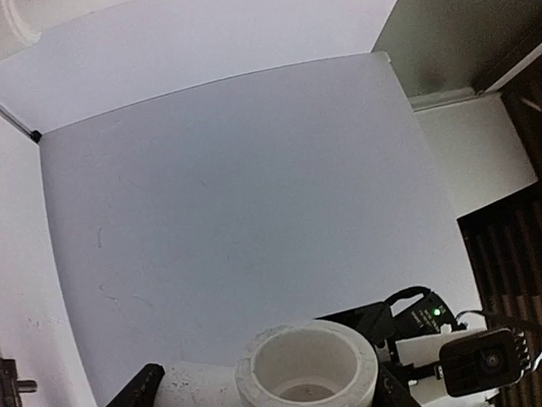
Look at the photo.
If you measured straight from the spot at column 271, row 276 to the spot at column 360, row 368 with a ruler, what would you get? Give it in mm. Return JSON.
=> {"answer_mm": 681}
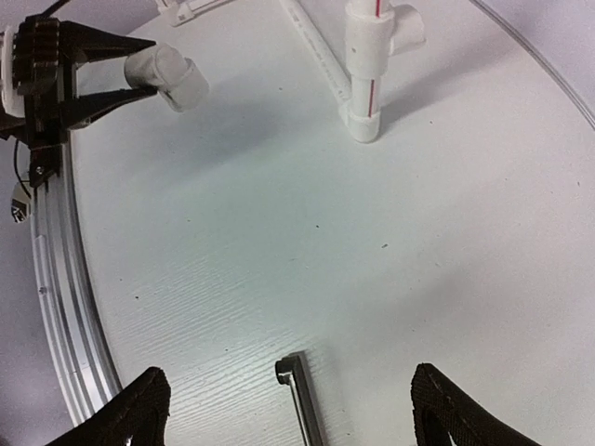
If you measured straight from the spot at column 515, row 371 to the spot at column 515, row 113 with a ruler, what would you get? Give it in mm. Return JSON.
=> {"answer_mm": 303}
